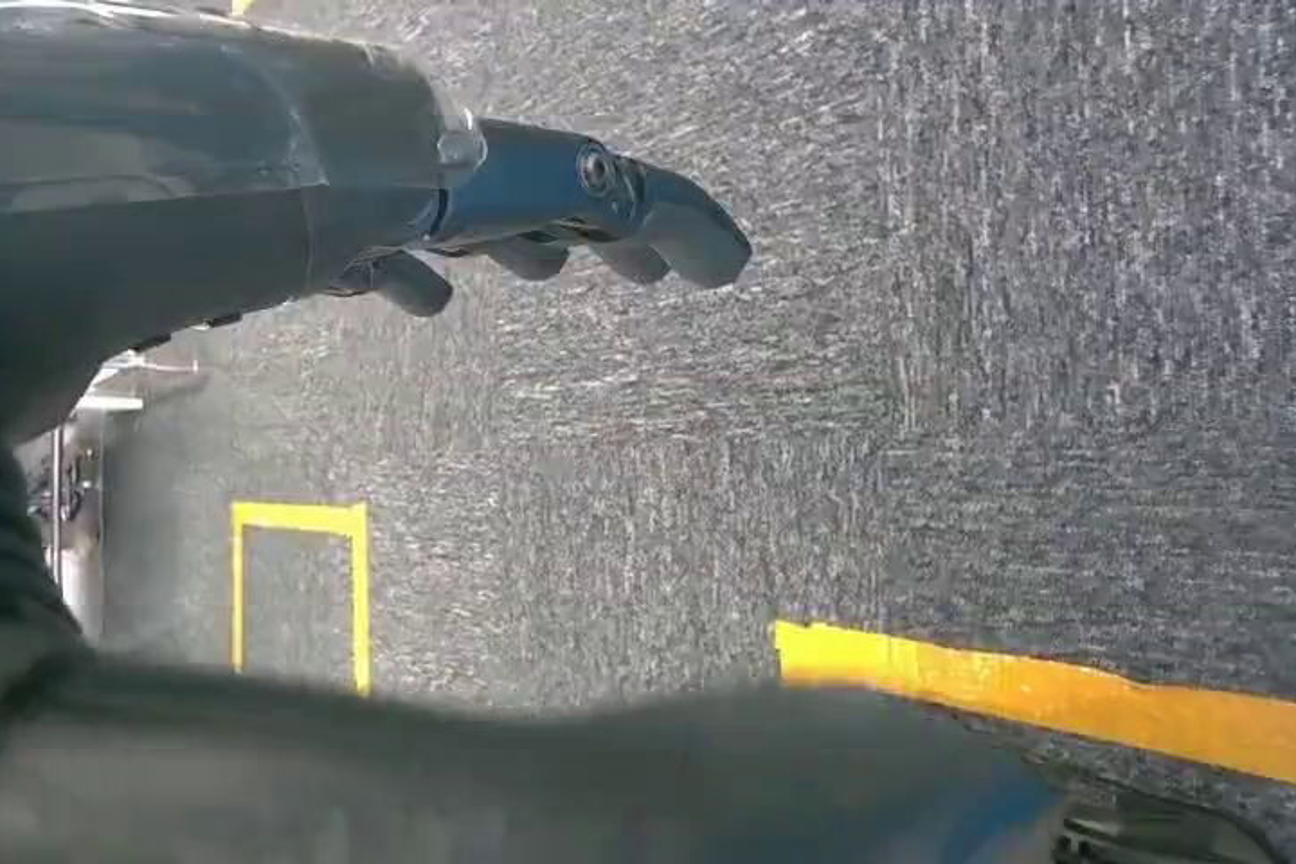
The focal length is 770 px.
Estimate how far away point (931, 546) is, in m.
0.526
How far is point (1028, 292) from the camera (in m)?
0.491
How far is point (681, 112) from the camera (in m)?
0.705
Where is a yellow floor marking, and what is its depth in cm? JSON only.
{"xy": [1215, 728], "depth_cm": 41.2}
